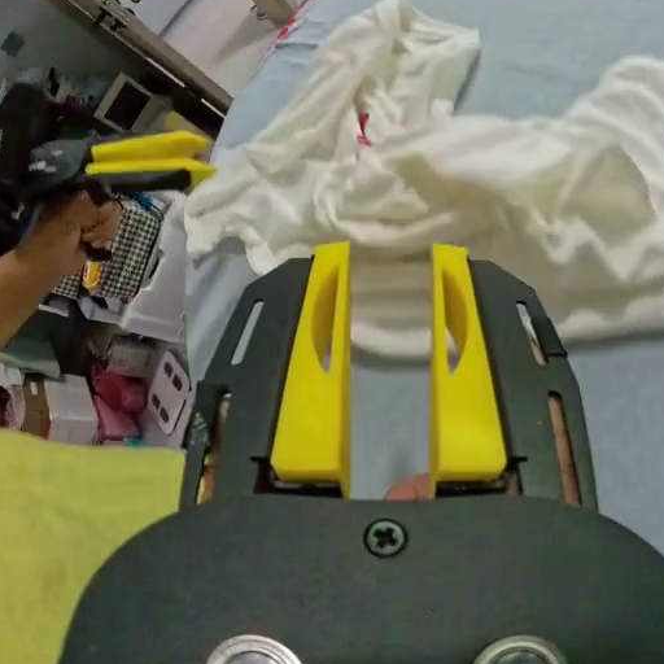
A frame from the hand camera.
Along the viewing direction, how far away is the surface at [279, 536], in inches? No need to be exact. around 2 inches
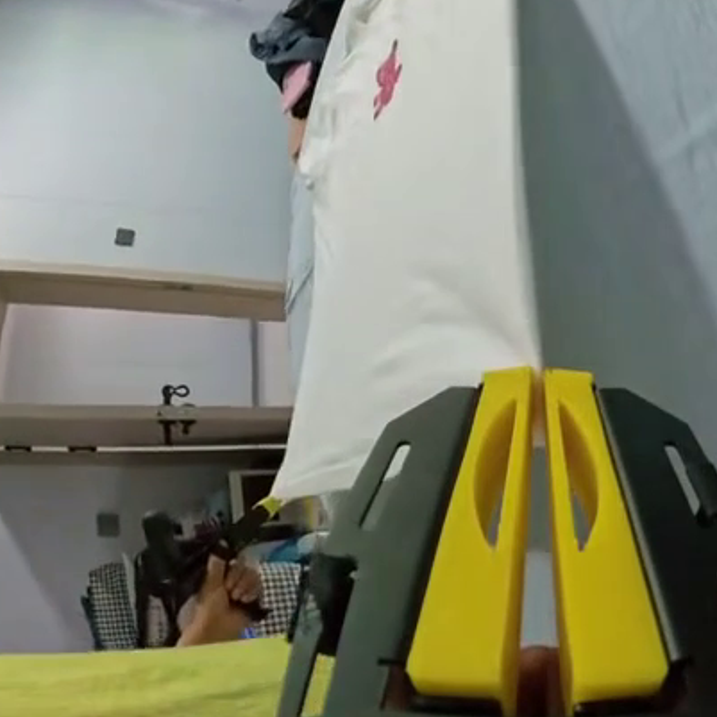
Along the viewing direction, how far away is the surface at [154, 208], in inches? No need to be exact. around 142 inches
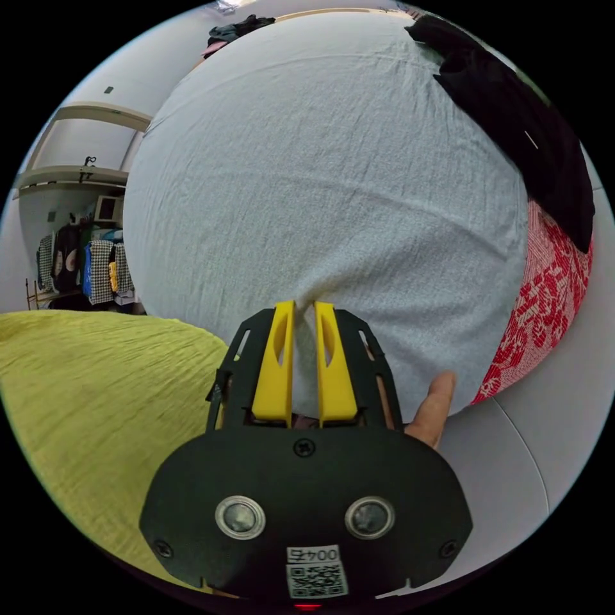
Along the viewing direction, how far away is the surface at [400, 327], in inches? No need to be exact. around 9 inches
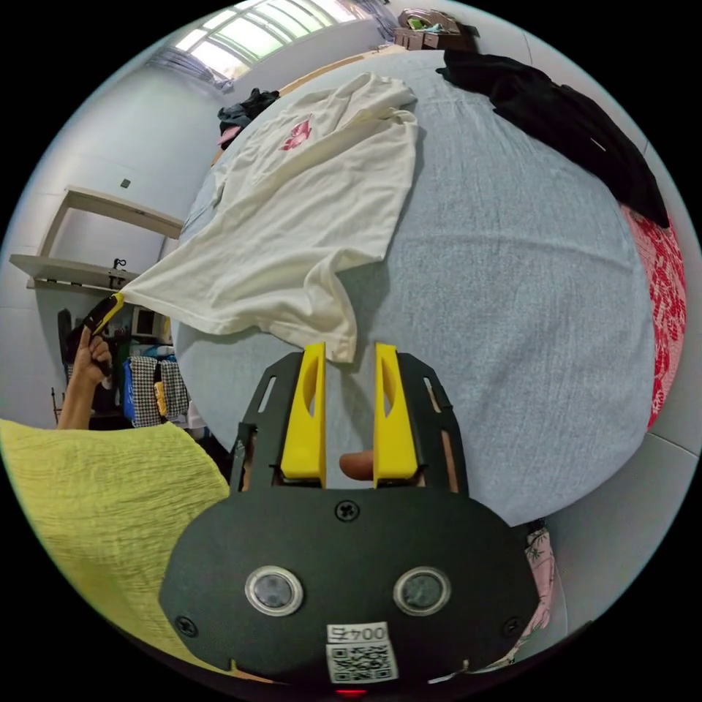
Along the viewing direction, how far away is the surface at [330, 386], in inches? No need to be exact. around 11 inches
